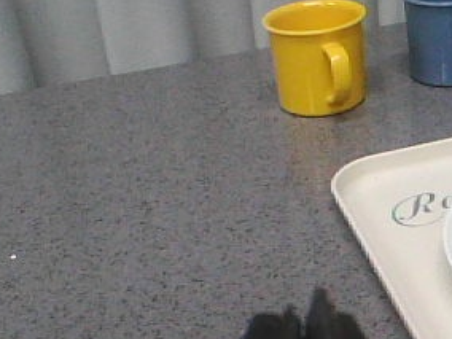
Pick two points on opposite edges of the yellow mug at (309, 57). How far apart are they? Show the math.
Actual size ≈ 6.8 cm
Edges: (272, 57), (363, 57)
Apparent size = 363 − 272 = 91 px
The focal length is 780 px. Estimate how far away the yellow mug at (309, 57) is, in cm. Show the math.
Distance from the camera = focal length × actual size ÷ apparent size = 780 × 6.8 ÷ 91 = 58.3 cm
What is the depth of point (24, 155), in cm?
58.8
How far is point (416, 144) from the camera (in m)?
0.534
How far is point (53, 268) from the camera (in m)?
0.446
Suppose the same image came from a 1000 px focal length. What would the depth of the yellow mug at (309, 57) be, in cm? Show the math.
Distance from the camera = focal length × actual size ÷ apparent size = 1000 × 6.8 ÷ 91 = 74.7 cm
